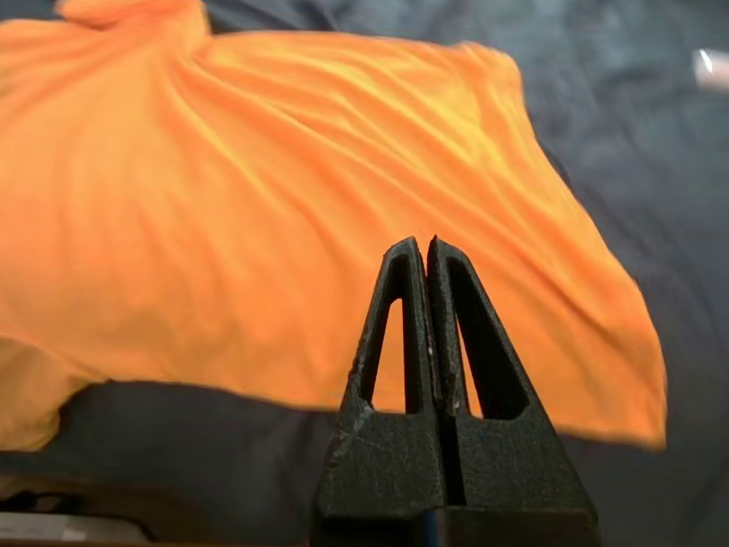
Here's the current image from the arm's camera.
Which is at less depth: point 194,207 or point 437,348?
Point 437,348
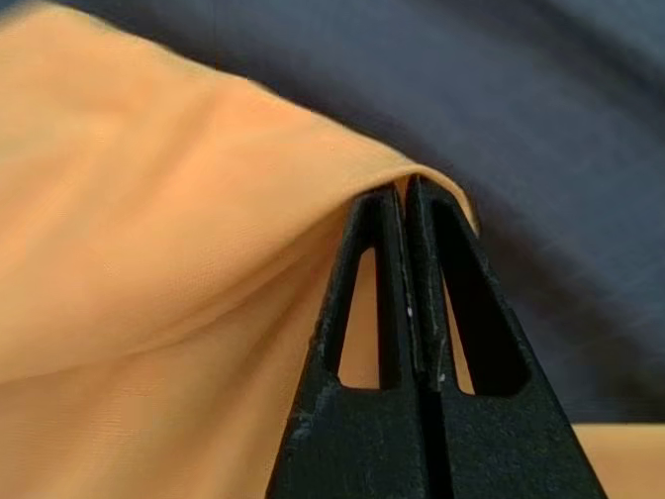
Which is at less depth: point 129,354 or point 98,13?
Point 129,354
